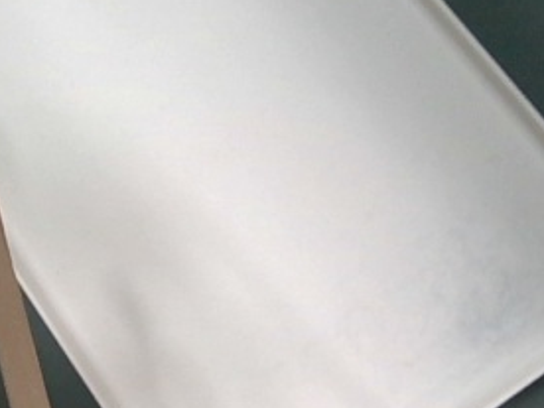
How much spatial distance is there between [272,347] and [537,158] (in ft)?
0.546

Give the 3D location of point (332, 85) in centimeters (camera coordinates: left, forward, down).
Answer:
(-3.2, 41.9, -6.2)

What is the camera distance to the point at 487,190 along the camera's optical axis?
0.397 meters

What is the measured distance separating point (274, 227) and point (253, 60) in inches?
3.69

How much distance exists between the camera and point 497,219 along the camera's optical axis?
0.393 metres

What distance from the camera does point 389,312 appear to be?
1.288ft

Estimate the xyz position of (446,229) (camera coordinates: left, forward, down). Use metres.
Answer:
(-0.090, 0.396, 0.014)

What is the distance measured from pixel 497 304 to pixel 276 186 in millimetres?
130

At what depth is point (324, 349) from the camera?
394 millimetres

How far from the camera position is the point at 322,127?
415mm

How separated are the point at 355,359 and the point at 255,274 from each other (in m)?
0.069

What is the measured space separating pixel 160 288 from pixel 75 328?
2.10 inches

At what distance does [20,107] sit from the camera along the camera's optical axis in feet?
1.456

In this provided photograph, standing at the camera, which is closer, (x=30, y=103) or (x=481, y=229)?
(x=481, y=229)

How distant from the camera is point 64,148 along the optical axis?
17.14 inches

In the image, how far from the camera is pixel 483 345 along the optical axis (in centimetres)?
38.3

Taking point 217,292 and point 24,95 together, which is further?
point 24,95

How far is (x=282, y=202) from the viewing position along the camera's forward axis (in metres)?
0.411

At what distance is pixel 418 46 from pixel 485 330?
15.3 cm

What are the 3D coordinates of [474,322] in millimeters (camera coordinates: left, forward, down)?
(-102, 386, 61)
